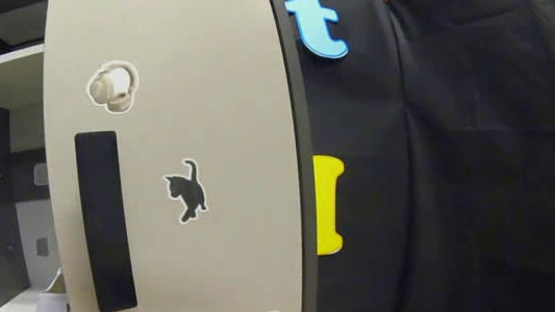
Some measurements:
Query: Which is farther away in this picture, the point at (269, 254) or the point at (65, 248)?
Result: point at (269, 254)
Query: Which is farther away in this picture, the point at (368, 30) or the point at (24, 209)?
Result: point at (368, 30)
Query: Which is farther away in this picture, the point at (9, 24) or the point at (420, 66)?
Result: point at (420, 66)
Query: What depth would a depth sensor at the camera report for the point at (154, 250) (inches)? Leave out the unit.
Result: 10.8
